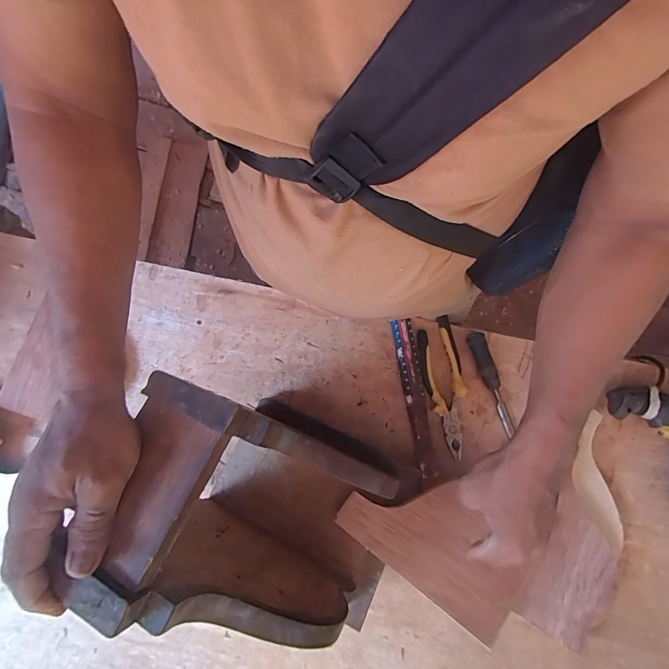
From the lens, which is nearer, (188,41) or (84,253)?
(188,41)

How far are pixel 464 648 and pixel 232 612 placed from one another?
15.50 inches

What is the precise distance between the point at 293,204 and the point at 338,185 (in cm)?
4.2

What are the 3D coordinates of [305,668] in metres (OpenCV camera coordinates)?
(-0.041, 0.466, 0.501)

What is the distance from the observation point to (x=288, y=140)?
8.26 inches

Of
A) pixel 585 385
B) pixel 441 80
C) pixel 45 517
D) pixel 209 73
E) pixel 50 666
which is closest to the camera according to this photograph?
pixel 441 80

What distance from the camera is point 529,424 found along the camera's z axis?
326 millimetres

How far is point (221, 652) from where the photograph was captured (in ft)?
1.66

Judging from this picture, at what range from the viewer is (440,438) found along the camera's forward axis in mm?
558

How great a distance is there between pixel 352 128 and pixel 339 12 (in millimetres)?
48

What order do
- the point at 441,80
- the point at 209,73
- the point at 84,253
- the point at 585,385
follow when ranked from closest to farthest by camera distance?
the point at 441,80
the point at 209,73
the point at 84,253
the point at 585,385

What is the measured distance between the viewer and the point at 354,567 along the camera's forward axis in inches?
18.36

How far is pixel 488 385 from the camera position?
1.822ft

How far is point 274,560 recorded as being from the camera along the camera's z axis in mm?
407

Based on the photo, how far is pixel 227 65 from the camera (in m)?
0.18

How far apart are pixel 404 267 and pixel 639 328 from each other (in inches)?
8.16

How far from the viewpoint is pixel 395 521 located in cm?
45.9

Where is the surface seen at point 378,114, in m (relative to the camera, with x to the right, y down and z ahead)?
(0.022, -0.110, 0.180)

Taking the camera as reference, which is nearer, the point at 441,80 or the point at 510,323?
the point at 441,80

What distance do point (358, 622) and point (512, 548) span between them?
9.38 inches

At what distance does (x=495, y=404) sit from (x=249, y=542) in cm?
40.0

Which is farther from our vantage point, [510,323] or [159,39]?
[510,323]

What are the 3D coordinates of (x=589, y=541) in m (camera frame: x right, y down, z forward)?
(0.350, 0.284, 0.493)
